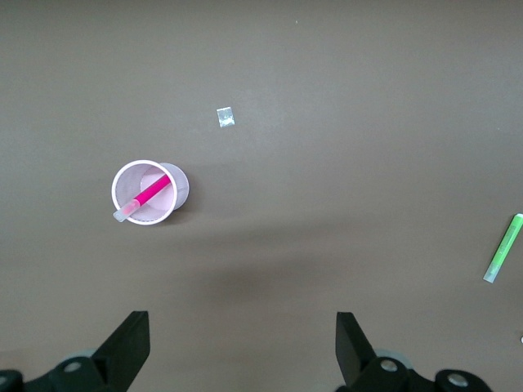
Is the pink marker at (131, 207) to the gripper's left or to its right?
left

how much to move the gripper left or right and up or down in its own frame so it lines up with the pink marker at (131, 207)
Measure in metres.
0.171 to the left and 0.027 up

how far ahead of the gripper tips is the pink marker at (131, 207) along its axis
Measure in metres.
0.270

